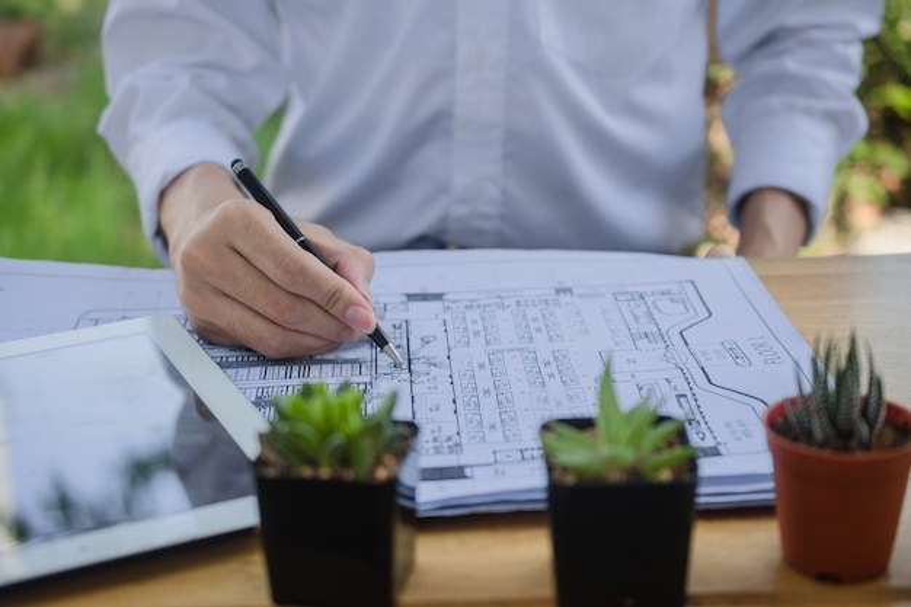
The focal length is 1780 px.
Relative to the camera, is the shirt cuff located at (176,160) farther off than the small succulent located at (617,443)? Yep.
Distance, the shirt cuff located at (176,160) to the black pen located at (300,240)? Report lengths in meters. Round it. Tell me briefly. Best guess: 0.18m.
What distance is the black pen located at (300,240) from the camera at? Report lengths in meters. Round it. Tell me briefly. Close to 0.94m.
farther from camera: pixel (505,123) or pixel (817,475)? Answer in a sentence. It would be pixel (505,123).
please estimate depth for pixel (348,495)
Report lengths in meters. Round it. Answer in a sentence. Pixel (348,495) sits about 0.70m away.
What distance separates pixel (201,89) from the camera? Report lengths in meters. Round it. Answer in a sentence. The camera is 1.18m from pixel (201,89).
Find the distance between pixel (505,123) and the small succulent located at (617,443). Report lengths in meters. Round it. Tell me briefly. Approximately 0.52m.
